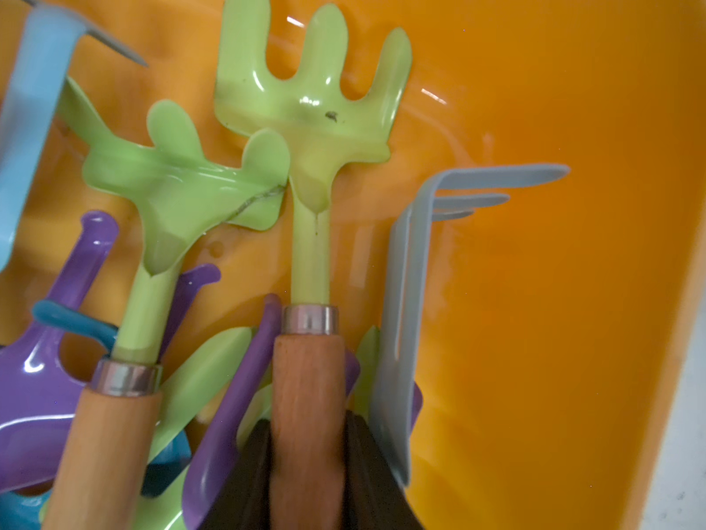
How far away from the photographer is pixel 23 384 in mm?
77

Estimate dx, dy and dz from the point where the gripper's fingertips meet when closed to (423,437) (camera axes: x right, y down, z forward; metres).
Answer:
(0.042, 0.018, 0.039)

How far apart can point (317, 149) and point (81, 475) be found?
11.4 centimetres

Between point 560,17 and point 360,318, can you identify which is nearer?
point 560,17

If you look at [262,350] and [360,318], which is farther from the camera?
[360,318]

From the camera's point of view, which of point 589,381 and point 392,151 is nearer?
point 589,381

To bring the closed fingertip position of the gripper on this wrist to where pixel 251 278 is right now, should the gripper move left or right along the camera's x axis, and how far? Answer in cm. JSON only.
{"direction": "left", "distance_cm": 2.7}

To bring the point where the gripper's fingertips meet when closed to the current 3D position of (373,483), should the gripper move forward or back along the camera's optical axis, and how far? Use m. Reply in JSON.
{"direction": "back", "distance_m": 0.027}

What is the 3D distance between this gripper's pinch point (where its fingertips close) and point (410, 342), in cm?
4.1

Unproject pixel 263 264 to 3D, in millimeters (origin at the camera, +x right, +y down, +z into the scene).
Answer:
(-36, 0, 112)

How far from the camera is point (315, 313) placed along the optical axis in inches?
3.47

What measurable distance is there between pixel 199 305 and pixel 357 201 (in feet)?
0.237

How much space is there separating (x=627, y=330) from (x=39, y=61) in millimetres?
168

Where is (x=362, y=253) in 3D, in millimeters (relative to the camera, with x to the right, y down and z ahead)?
(3, -5, 125)

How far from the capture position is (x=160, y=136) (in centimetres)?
8.4

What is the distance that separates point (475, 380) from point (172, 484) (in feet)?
0.382

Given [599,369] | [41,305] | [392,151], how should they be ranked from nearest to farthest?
1. [41,305]
2. [599,369]
3. [392,151]

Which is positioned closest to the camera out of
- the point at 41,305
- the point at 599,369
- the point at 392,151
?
the point at 41,305

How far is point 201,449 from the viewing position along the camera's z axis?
9.0 cm

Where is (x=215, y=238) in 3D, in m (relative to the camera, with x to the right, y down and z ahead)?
(-0.052, -0.009, 0.104)

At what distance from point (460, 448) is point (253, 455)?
8.5 cm

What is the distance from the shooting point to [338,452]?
0.081m

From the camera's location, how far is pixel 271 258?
0.113 metres

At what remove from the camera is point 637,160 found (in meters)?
0.092

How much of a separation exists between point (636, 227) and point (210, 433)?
0.445ft

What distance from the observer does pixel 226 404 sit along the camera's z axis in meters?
0.093

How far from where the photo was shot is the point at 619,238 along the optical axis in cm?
9.4
